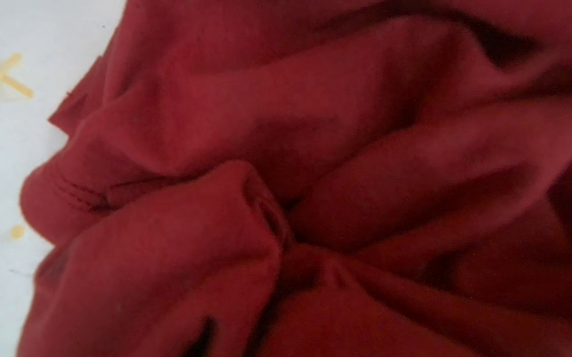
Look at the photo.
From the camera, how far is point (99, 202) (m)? 0.073m.
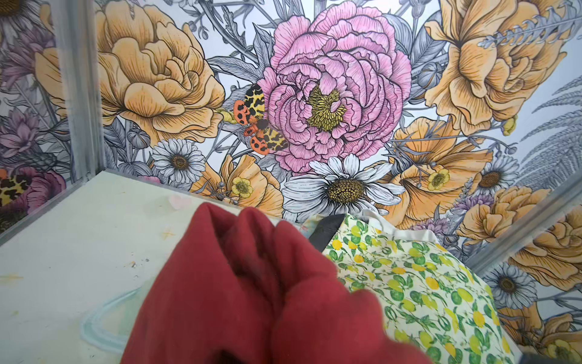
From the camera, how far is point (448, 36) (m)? 0.411m.
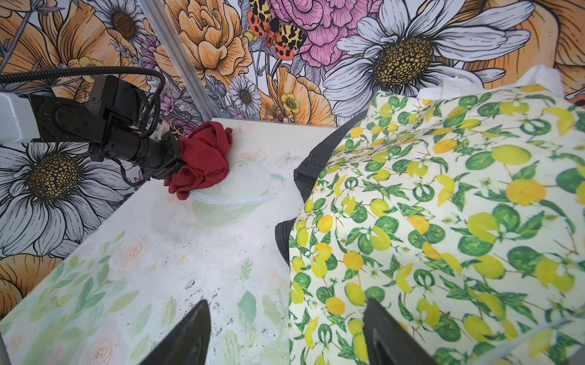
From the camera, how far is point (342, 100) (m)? 0.514m.
